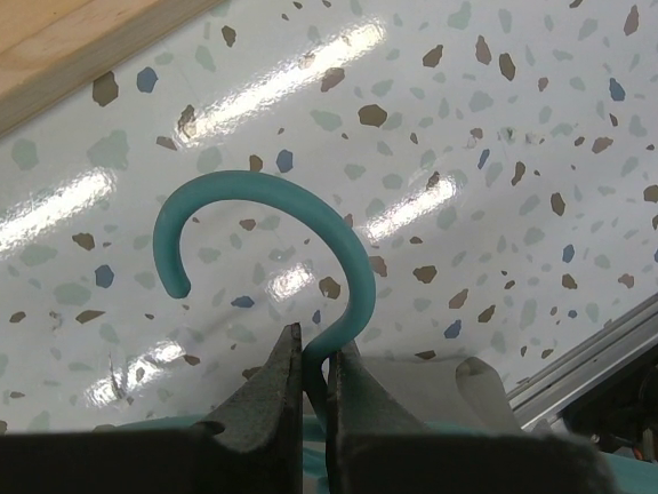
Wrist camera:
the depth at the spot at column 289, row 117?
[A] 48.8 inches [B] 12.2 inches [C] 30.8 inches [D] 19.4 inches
[B]
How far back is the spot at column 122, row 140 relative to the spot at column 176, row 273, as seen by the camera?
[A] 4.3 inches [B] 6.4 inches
[B]
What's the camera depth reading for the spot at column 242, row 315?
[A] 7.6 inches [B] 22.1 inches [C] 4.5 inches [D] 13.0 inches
[D]
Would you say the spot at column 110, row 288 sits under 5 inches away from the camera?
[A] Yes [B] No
[B]
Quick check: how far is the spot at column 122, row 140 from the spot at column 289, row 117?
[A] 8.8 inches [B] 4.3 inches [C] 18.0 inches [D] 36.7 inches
[B]
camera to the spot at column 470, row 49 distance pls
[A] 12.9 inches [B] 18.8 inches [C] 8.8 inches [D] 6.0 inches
[A]
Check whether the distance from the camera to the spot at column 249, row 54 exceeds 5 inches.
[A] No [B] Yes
[B]
